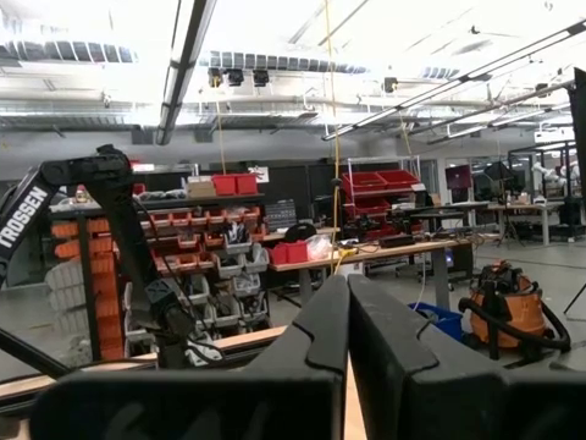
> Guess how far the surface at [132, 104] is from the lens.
Looks like 4.65 metres.
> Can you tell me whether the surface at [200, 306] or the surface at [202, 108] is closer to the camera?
The surface at [200, 306], I think.
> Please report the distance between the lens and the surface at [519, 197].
It's roughly 5.30 metres from the lens.
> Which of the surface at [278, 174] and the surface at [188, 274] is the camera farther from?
I'd go with the surface at [278, 174].
